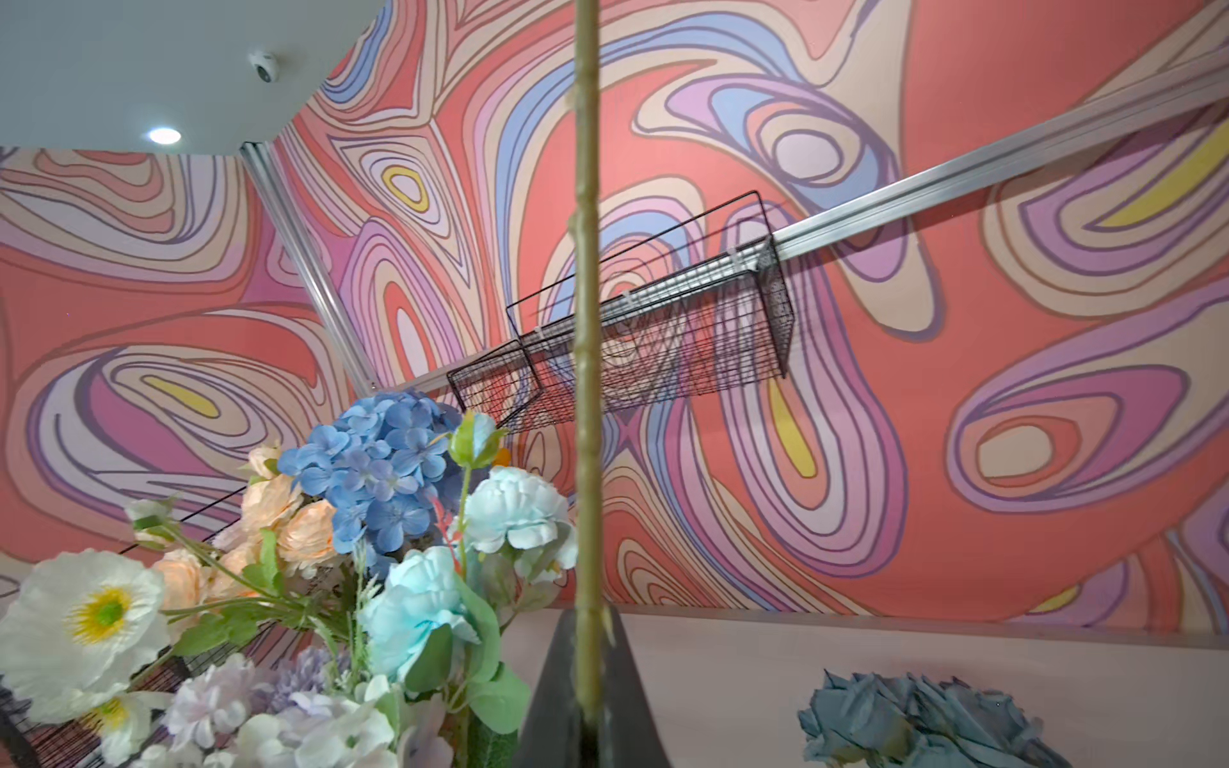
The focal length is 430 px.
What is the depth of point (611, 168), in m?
0.546
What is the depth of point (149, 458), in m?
0.618
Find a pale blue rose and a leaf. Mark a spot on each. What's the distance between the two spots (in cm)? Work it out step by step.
Pale blue rose: at (416, 603), depth ≈ 22.8 cm
Leaf: at (497, 697), depth ≈ 21.2 cm
Difference in the image plane ≈ 5.8 cm
Depth difference = 22.8 − 21.2 = 1.6 cm
Straight-line distance = √(difference in the image plane² + depth difference²) = √(5.8² + 1.6²) = 6.0 cm
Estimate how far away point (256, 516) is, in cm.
41.1
